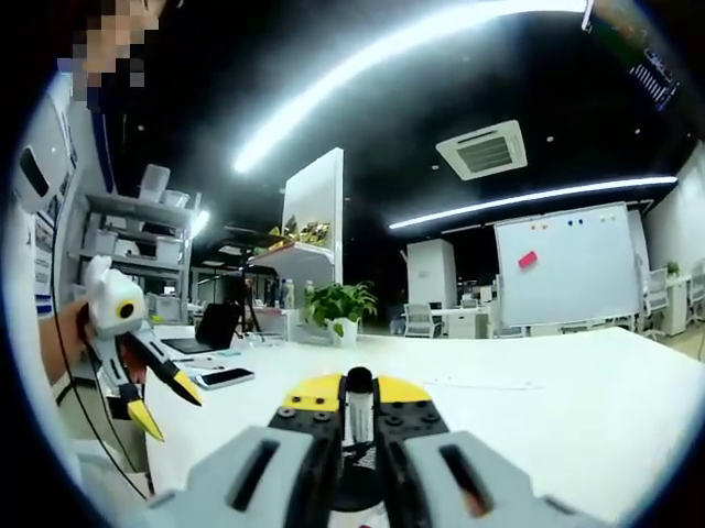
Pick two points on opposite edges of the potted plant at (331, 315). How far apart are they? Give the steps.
Actual span ≈ 28.7 cm
Edge pixels: (307, 315), (364, 315)
Apparent span = 364 - 307 = 57 px
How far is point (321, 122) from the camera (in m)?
2.175
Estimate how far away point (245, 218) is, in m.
4.400
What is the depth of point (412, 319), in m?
3.602
